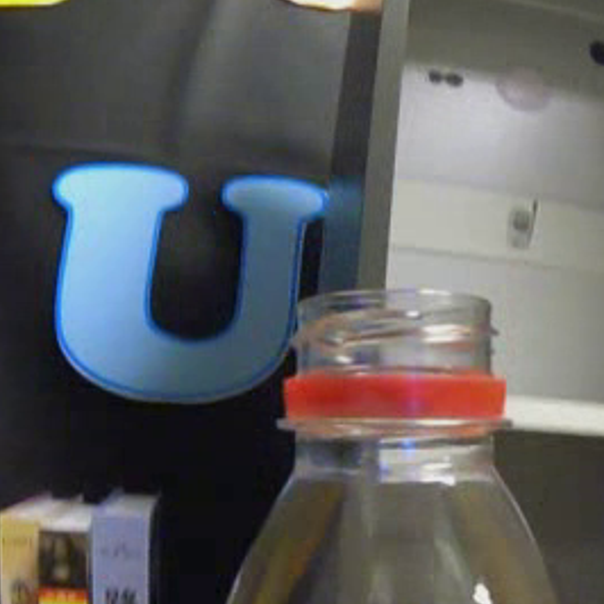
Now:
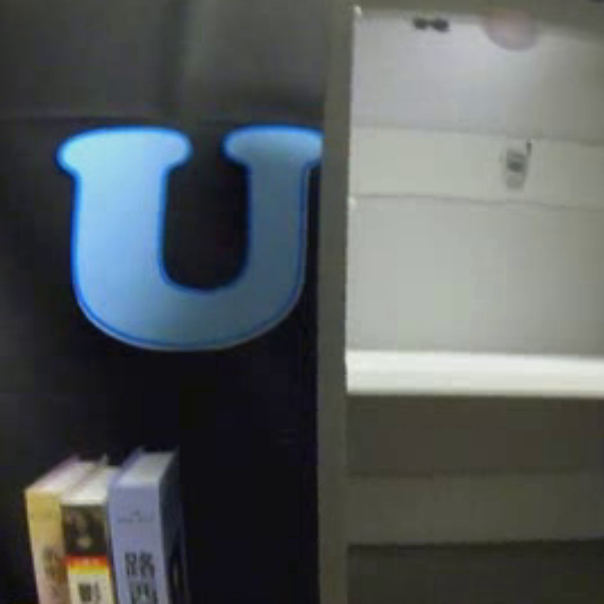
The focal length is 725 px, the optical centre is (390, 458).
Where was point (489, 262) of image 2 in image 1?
[492, 318]
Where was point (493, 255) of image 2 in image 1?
[496, 312]
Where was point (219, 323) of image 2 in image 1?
[201, 376]
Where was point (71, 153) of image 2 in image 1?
[66, 185]
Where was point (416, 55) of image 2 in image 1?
[430, 109]
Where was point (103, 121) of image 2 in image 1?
[102, 156]
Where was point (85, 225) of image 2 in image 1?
[73, 261]
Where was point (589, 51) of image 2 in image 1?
[595, 115]
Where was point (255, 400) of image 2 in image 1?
[234, 454]
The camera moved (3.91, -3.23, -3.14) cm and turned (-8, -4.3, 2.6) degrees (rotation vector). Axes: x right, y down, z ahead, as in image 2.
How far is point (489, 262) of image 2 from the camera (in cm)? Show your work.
Same point in image 1: (492, 318)
Lens distortion: too large to triangulate
Depth ~ 63.9 cm
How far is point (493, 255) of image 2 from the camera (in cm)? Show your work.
Same point in image 1: (496, 312)
Lens distortion: too large to triangulate
Depth ~ 63.8 cm
